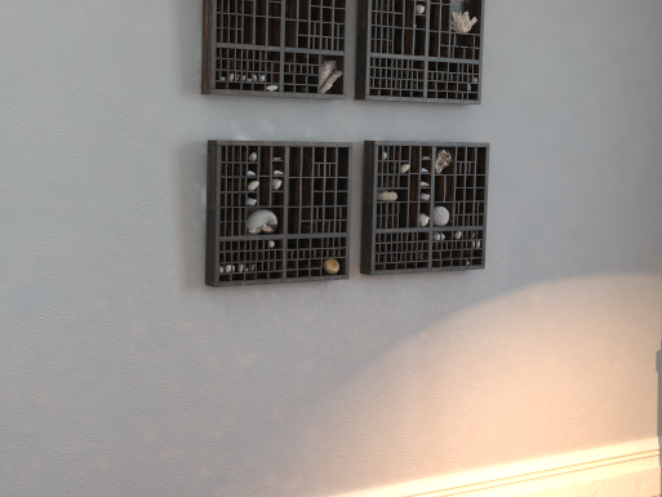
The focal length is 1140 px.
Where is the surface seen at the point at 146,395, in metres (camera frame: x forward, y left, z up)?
(3.17, 0.52, -0.41)

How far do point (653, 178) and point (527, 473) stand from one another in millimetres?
1210

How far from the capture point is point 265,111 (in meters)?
3.35

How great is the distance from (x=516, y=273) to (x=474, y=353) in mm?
323

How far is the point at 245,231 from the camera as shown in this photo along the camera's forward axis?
10.7ft

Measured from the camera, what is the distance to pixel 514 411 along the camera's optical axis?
13.1 feet

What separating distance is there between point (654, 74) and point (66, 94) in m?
2.32

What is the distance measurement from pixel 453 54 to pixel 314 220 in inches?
29.4

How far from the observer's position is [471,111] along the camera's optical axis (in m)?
3.81

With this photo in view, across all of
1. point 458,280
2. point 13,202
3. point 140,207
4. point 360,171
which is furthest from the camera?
point 458,280

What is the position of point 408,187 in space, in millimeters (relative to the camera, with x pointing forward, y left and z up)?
(3579, -239, 189)

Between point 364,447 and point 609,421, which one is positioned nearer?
point 364,447

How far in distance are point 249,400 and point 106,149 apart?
33.8 inches

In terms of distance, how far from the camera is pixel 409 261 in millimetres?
3610

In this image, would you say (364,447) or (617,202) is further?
(617,202)

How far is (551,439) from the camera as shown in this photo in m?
4.09

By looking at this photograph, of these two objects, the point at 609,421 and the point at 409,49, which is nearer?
the point at 409,49

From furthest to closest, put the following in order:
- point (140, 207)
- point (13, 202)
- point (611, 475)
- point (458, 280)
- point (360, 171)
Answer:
point (611, 475)
point (458, 280)
point (360, 171)
point (140, 207)
point (13, 202)

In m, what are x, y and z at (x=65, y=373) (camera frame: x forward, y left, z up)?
(3.03, 0.71, -0.33)

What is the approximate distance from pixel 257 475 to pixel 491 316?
3.32 ft

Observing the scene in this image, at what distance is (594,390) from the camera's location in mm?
4203

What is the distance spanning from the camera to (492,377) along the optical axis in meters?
3.91

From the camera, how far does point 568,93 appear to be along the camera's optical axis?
13.3 feet
